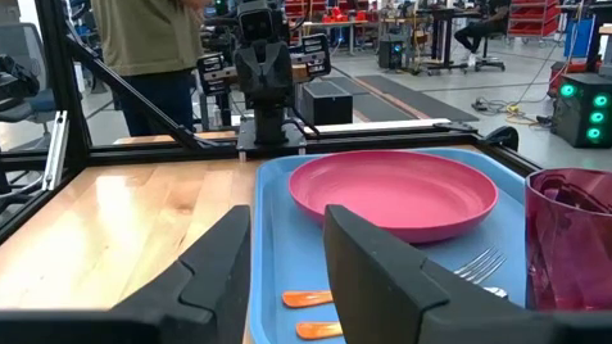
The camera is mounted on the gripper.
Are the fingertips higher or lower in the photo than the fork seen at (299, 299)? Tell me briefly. The fingertips are higher in the photo.
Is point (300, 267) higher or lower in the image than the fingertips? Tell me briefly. Point (300, 267) is lower in the image.
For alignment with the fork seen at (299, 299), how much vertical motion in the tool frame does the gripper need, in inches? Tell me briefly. Should be 7 in down.
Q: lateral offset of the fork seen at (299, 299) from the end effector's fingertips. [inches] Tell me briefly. 1 in right.
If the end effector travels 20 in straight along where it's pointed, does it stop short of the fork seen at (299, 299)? no
